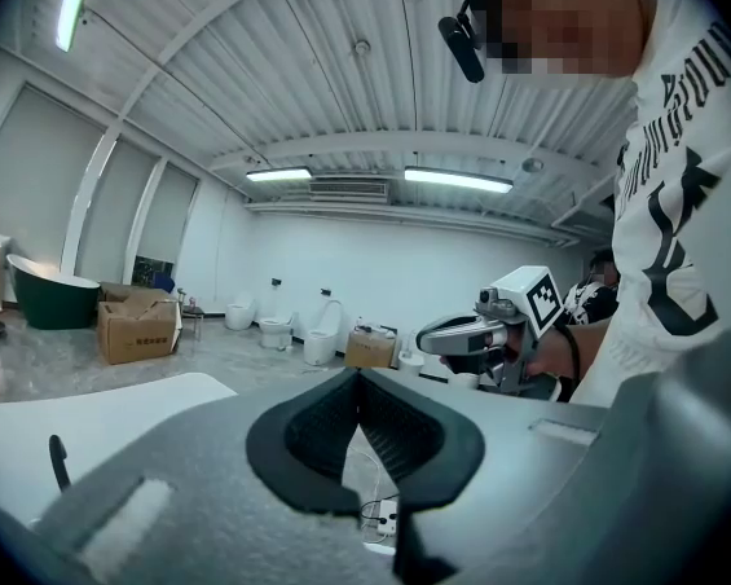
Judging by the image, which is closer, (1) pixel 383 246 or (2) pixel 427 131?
(2) pixel 427 131

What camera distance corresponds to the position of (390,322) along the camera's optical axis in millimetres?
3353

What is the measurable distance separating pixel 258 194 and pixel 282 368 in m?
3.65

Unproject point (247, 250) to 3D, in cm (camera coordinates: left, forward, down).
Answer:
(276.4, 406.2, -96.1)

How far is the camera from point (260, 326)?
293.9 centimetres

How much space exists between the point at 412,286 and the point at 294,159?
282.7cm

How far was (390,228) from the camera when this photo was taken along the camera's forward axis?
3436 millimetres

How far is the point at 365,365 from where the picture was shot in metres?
2.53

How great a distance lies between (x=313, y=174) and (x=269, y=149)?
747 millimetres

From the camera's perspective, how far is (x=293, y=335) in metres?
3.67

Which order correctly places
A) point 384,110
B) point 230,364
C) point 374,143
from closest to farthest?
point 384,110
point 374,143
point 230,364

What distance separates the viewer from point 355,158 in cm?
232.5

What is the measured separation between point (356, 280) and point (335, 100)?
8.851 feet

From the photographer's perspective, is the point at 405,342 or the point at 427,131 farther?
the point at 405,342

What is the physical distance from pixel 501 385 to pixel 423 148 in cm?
218.9

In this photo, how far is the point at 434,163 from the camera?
213.3 cm

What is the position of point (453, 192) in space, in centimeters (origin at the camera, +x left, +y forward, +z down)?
(-138.5, 267.8, -152.9)

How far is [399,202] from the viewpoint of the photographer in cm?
341.7

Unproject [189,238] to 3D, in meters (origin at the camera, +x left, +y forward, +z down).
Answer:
(3.251, 2.743, -0.942)

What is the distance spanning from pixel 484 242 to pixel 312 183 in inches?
122.31

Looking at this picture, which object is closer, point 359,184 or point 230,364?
point 230,364

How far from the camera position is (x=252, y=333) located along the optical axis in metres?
3.40

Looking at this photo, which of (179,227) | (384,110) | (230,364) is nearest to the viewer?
(384,110)
